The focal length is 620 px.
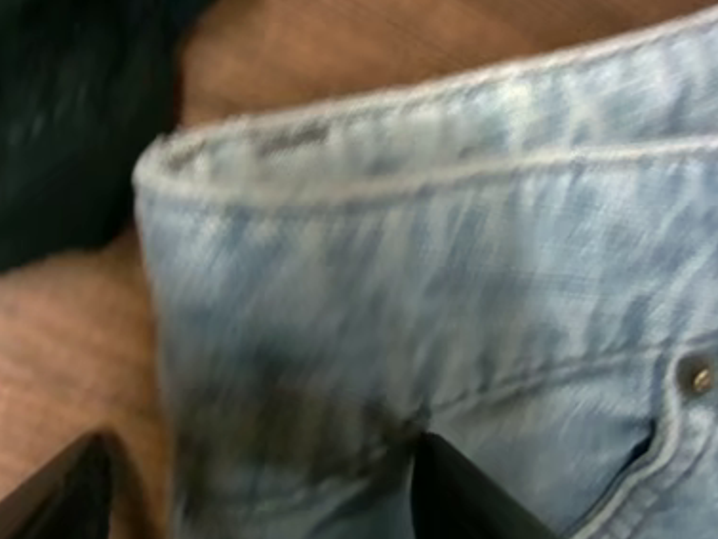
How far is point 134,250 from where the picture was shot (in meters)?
0.092

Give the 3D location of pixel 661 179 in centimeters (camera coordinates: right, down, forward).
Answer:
(5.2, -1.6, 11.5)

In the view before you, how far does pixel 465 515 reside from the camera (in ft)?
0.244

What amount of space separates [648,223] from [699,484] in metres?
0.052

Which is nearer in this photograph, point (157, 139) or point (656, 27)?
point (157, 139)

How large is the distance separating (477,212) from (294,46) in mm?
39

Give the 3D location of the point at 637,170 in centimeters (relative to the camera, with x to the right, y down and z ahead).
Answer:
(4.7, -1.7, 11.3)

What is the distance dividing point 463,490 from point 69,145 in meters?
0.063

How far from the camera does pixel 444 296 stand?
4.02 inches

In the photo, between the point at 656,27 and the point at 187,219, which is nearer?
the point at 187,219

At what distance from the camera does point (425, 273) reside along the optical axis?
0.100 meters

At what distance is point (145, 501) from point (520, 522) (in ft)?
0.199

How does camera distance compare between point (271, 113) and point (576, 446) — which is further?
point (576, 446)

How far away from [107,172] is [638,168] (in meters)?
0.088

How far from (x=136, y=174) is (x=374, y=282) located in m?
0.039

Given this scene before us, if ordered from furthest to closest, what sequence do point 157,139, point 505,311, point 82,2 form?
point 505,311, point 157,139, point 82,2

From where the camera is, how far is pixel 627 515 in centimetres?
12.4

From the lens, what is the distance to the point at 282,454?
9.7cm

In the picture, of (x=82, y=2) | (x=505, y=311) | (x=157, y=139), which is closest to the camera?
(x=82, y=2)

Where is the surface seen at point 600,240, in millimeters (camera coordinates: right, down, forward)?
(40, -5, 111)

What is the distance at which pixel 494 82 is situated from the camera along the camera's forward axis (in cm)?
10.5

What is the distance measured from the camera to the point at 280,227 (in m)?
0.090

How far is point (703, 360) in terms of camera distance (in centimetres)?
12.4
